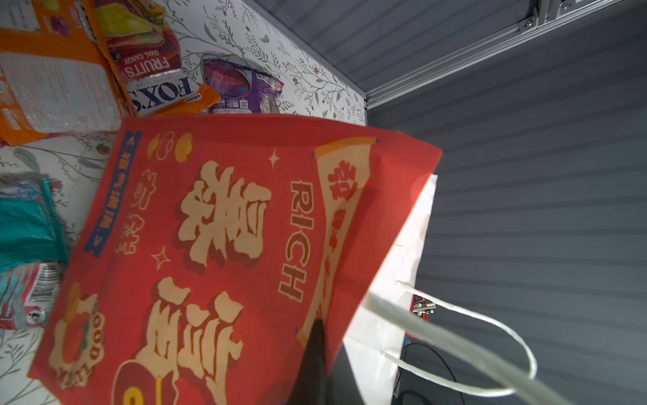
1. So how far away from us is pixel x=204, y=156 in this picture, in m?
~0.140 m
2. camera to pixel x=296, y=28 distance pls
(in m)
~0.533 m
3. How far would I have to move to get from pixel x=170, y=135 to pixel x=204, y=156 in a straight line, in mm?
~52 mm
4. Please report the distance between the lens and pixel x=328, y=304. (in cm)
~7.5 cm
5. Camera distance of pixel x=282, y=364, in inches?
~3.4 in
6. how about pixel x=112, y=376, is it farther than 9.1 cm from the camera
yes
